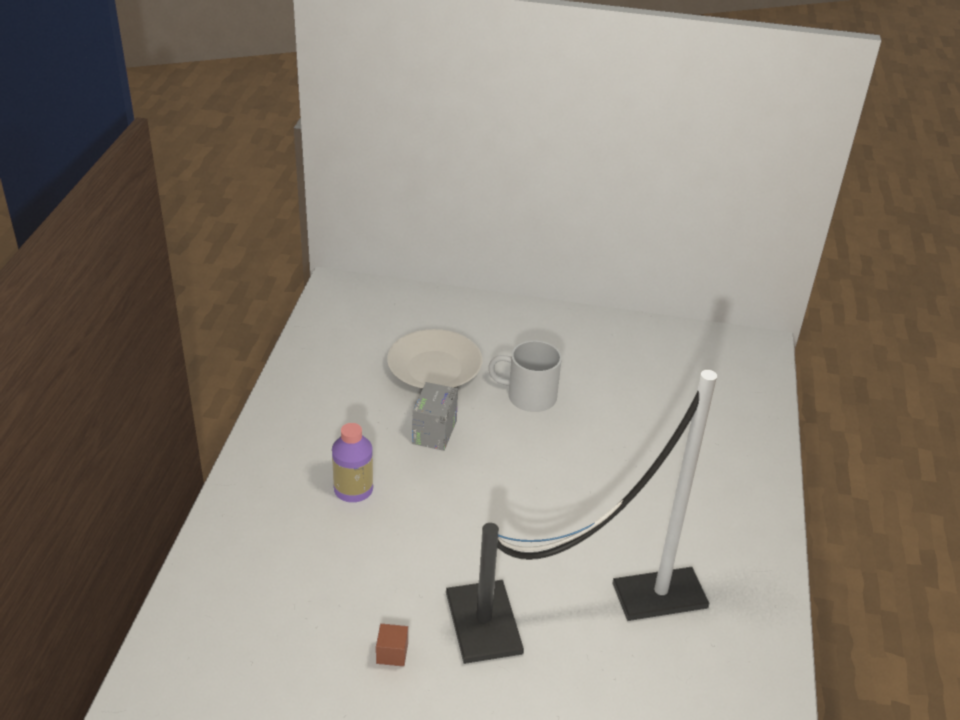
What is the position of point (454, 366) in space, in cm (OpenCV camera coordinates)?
(-4.3, 1.1, 193.3)

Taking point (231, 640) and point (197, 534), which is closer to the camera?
point (231, 640)

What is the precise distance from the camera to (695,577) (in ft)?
5.194

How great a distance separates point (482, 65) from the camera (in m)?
1.839

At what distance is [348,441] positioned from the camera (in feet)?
5.337

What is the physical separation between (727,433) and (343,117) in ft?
2.730

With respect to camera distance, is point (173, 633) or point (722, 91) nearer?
point (173, 633)

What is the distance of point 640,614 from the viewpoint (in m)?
1.532

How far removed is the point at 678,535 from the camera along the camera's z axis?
1482 mm

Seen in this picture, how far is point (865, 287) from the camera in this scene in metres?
3.544

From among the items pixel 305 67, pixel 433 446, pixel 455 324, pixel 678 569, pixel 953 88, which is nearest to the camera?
pixel 678 569

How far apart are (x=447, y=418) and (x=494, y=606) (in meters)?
0.334

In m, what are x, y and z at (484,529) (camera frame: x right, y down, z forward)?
(0.006, 0.209, 1.405)

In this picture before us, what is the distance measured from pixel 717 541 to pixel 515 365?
0.418m

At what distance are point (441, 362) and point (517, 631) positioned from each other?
0.576 meters

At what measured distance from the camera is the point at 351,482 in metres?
1.658

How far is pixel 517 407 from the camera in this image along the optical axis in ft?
6.117
